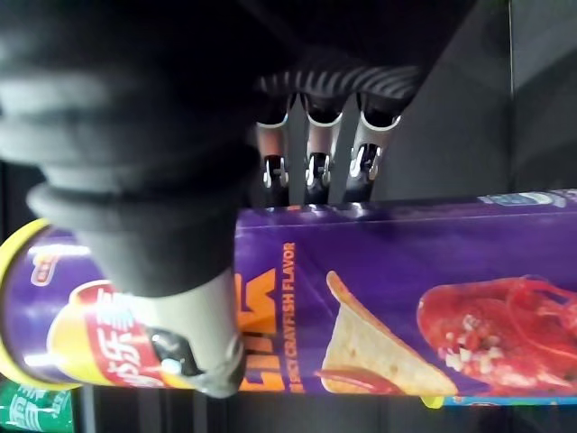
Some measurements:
Of the point at [15, 319] and the point at [167, 361], the more distant from the viewpoint is the point at [15, 319].
The straight-line distance between the purple can located at [406, 299] and the point at [250, 322] is 0.051 metres.
Relative to the camera, the purple can located at [406, 299] sits at a depth of 0.086 metres.
The camera is separated from the point at [436, 367] by 0.086 metres.
In this image, the depth of the point at [250, 322] is roughly 0.091 metres.
